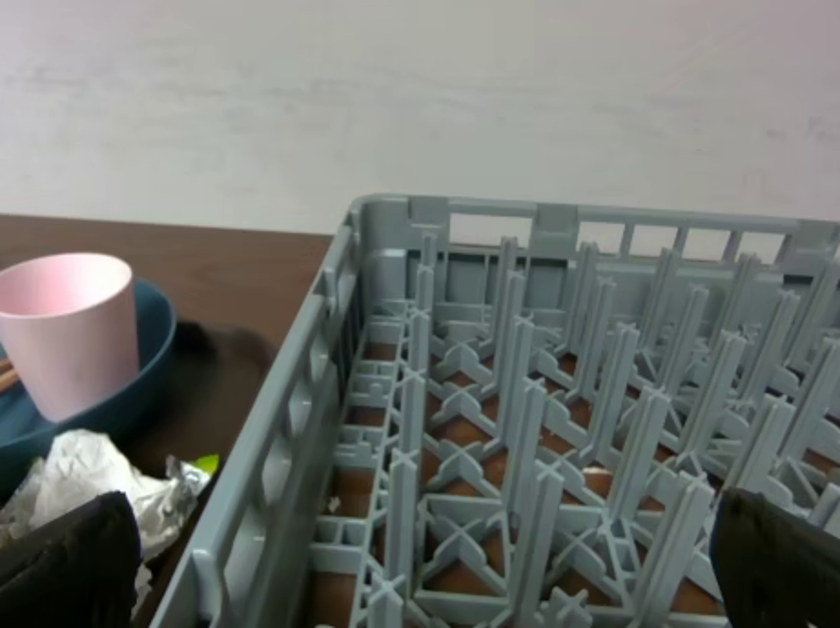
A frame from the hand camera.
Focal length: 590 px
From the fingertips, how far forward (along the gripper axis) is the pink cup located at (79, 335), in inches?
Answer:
7.9 in
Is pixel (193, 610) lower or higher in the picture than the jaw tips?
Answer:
lower
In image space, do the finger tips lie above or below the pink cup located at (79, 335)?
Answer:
below
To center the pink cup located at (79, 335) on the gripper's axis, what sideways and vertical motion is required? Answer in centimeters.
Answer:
left by 17.3 cm / down by 6.0 cm
